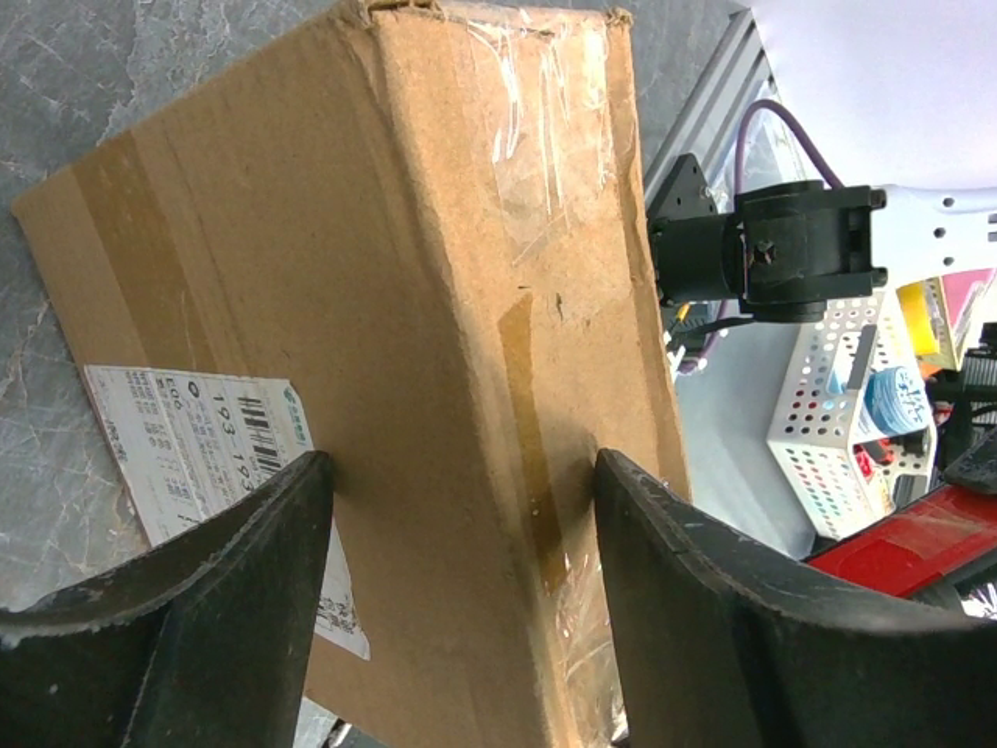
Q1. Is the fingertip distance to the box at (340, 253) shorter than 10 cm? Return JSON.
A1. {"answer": true}

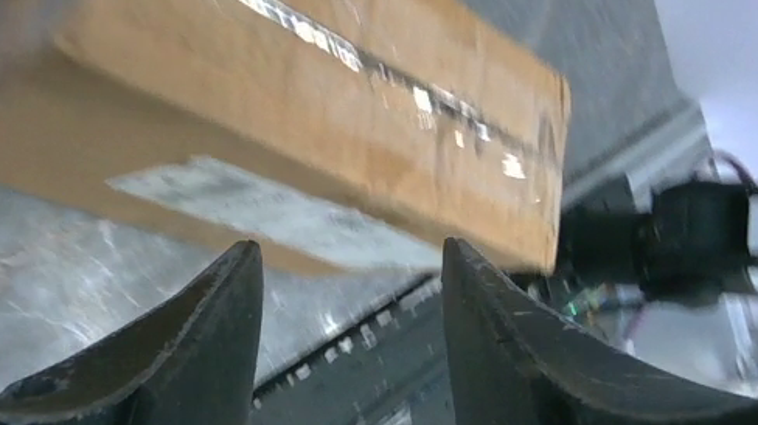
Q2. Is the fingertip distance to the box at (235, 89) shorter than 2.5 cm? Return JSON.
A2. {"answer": false}

